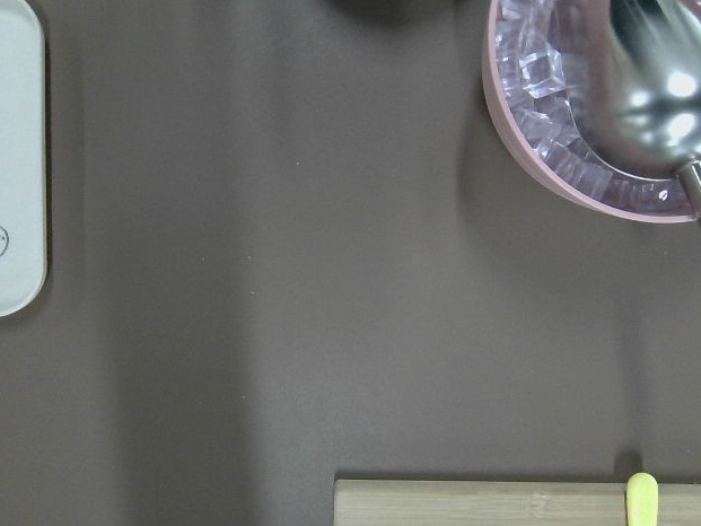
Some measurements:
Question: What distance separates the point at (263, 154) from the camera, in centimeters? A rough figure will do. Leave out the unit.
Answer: 37

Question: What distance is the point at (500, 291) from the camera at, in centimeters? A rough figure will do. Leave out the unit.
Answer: 38

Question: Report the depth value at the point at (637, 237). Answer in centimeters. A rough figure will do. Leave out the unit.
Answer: 38

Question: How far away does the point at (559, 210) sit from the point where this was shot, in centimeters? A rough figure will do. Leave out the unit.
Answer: 38

